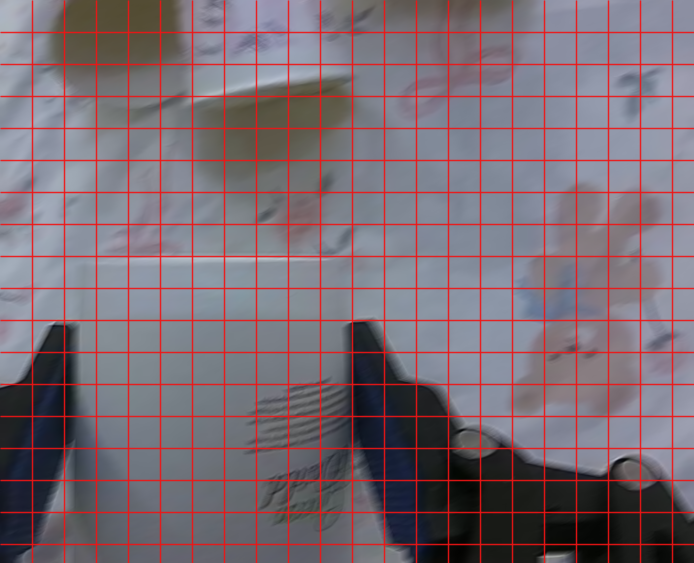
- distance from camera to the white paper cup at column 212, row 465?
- approx. 9.1 centimeters
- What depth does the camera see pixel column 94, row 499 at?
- approx. 9.3 centimeters
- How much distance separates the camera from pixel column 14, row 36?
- approx. 32.4 centimeters
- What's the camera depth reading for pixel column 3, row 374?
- approx. 28.5 centimeters
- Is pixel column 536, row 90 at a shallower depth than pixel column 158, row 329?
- no
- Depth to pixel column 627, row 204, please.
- approx. 18.3 centimeters
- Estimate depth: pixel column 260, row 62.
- approx. 18.6 centimeters
